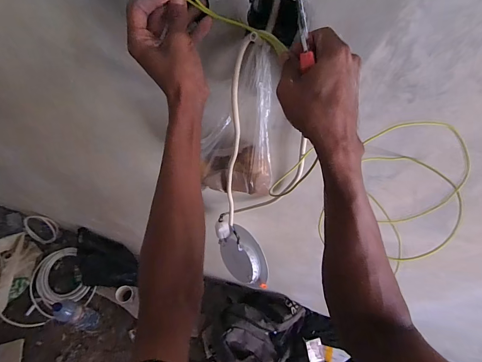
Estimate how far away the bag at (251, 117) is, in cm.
46.2
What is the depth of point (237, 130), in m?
0.464
